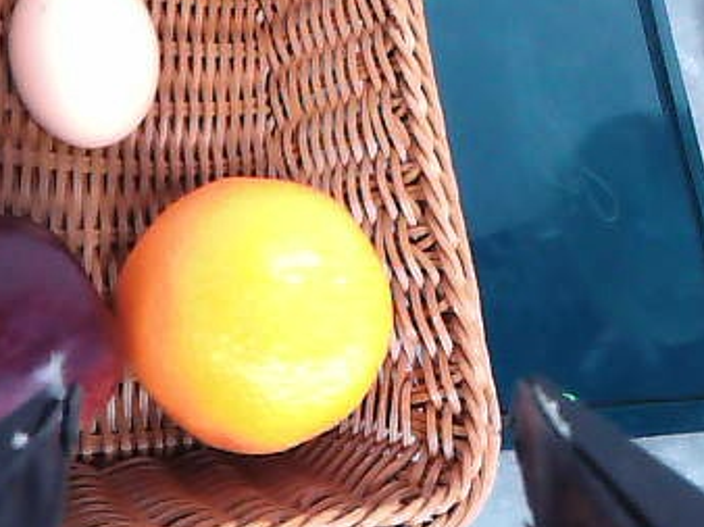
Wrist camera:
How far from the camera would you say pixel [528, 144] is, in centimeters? 40.3 cm
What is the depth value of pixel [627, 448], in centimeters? 11.0 cm
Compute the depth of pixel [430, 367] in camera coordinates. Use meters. 0.287 m
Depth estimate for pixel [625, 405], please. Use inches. 15.3 in
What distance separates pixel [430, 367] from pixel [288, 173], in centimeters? 8.7 cm
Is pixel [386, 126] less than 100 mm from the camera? no
